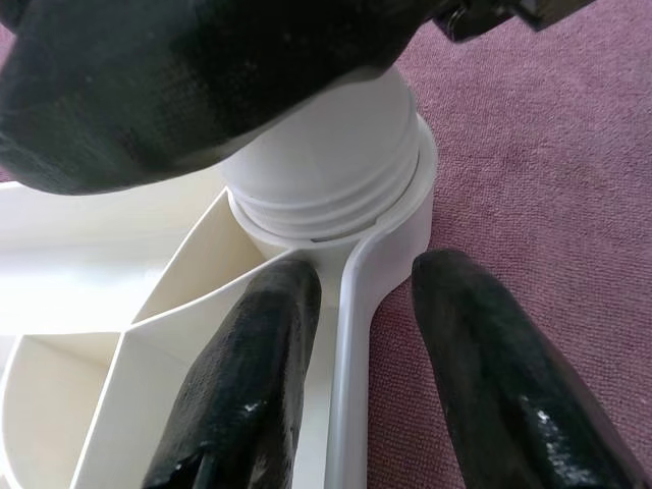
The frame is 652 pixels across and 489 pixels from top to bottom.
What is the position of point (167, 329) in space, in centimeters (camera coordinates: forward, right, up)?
(11.7, -4.6, -2.5)

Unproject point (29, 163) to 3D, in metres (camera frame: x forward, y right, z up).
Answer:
(0.064, -0.047, 0.012)

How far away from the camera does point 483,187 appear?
0.15 m

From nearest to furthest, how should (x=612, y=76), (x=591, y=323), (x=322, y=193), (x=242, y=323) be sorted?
(x=242, y=323)
(x=322, y=193)
(x=591, y=323)
(x=612, y=76)

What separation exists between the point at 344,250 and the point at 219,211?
1.84 inches

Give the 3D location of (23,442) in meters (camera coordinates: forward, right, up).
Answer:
(0.116, -0.086, -0.056)

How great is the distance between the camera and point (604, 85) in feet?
0.55

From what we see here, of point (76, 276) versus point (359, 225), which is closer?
point (359, 225)

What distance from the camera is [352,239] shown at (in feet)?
0.33

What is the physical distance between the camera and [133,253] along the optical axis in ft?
0.62

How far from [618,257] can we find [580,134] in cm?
5.5

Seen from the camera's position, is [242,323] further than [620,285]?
No

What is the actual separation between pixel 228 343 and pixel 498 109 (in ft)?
0.52

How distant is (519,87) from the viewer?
18.0 centimetres

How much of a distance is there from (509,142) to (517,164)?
0.01 metres

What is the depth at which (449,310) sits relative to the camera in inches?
2.83

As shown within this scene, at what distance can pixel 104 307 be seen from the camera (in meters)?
0.18

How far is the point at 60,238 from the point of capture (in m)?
0.20

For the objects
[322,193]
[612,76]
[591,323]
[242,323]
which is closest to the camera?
[242,323]

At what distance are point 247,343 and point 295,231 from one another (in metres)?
0.04

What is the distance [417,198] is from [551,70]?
0.12 m

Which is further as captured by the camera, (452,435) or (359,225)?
(359,225)

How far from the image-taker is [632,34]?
0.591 feet
